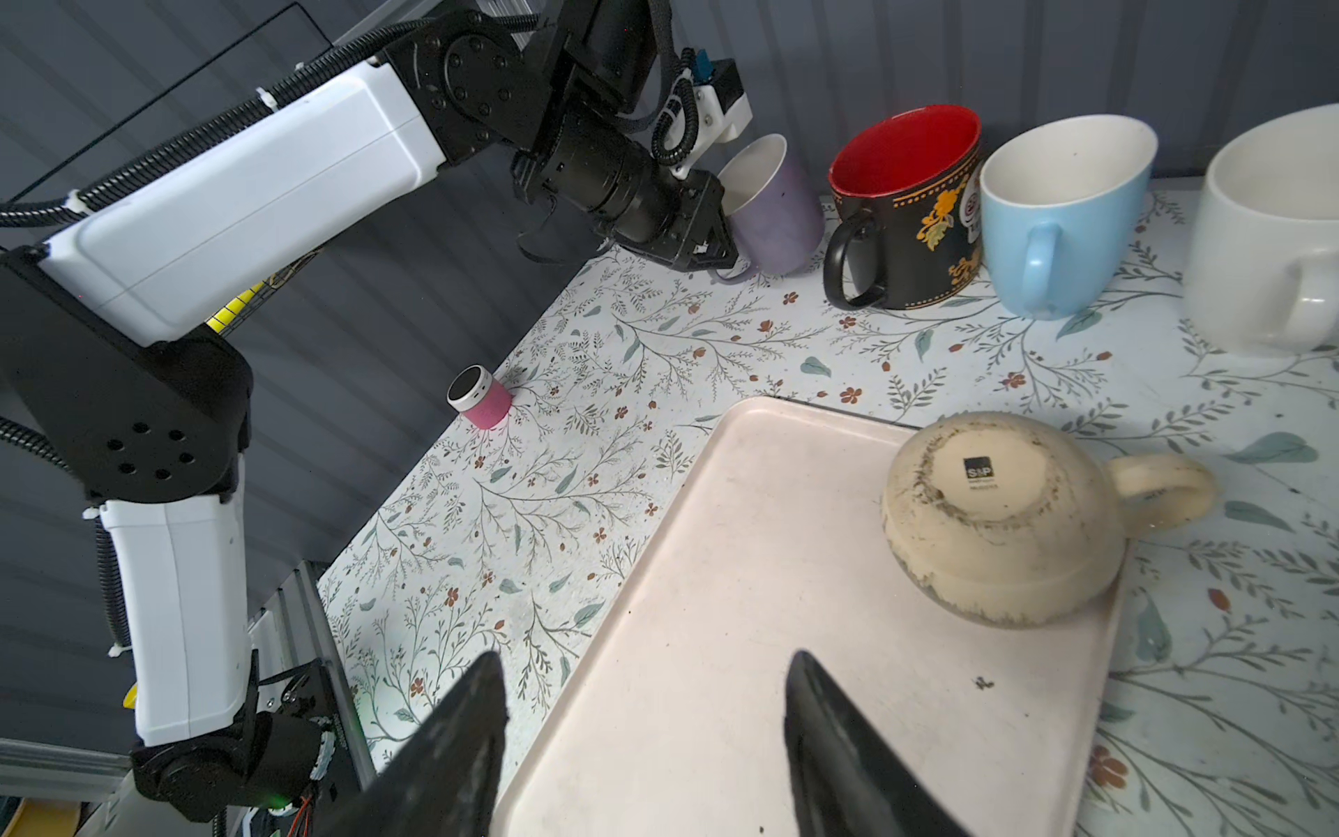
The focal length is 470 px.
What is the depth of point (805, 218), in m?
0.420
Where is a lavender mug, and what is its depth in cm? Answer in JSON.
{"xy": [772, 210], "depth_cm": 40.0}
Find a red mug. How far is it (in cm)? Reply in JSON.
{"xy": [905, 210], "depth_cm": 34.2}
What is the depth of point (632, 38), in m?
0.285
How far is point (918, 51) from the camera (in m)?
0.415
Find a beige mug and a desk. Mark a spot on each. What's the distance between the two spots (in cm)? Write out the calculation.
Beige mug: pixel (1001, 521), depth ≈ 20.6 cm
Desk: pixel (579, 450), depth ≈ 51.4 cm
Difference across the image ≈ 23.1 cm
Depth difference = 51.4 - 20.6 = 30.8 cm
Distance = √(difference across the image² + depth difference²) = √(23.1² + 30.8²) = 38.5 cm
